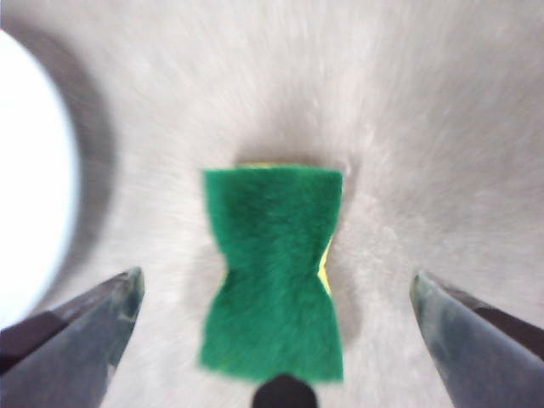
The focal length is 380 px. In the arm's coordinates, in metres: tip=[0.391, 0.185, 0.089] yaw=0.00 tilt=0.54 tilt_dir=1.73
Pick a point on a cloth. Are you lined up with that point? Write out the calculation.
Cloth: at (273, 273)
Spot straight below the gripper: (286, 274)
Error right in the picture ≈ -0.006 m
Error up in the picture ≈ 0.001 m
Picture right, in the arm's axes = (cos(yaw), sin(yaw)) = (cos(0.00), sin(0.00)) = (1.000, 0.000)
Picture up, in the arm's axes = (-sin(yaw), cos(yaw)) = (0.000, 1.000)
Move = error right × picture right + error up × picture up = -0.006 × (1.000, 0.000) + 0.001 × (0.000, 1.000) = (-0.006, 0.001) m
Target = tip + move = (0.391, 0.185) + (-0.006, 0.001) = (0.385, 0.186) m
Length of the move = √((-0.006)² + 0.001²) = 0.006 m
Lined up (within 0.02 m)? 0.006 < 0.02, so yes
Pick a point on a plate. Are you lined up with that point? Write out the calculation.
Plate: at (29, 178)
Spot straight below the gripper: (286, 274)
Error right in the picture ≈ -0.149 m
Error up in the picture ≈ 0.052 m
Picture right, in the arm's axes = (cos(yaw), sin(yaw)) = (cos(0.00), sin(0.00)) = (1.000, 0.000)
Picture up, in the arm's axes = (-sin(yaw), cos(yaw)) = (0.000, 1.000)
Move = error right × picture right + error up × picture up = -0.149 × (1.000, 0.000) + 0.052 × (0.000, 1.000) = (-0.149, 0.052) m
Target = tip + move = (0.391, 0.185) + (-0.149, 0.052) = (0.242, 0.237) m
Length of the move = √((-0.149)² + 0.052²) = 0.158 m
Lined up (within 0.02 m)? 0.158 ≥ 0.02, so no
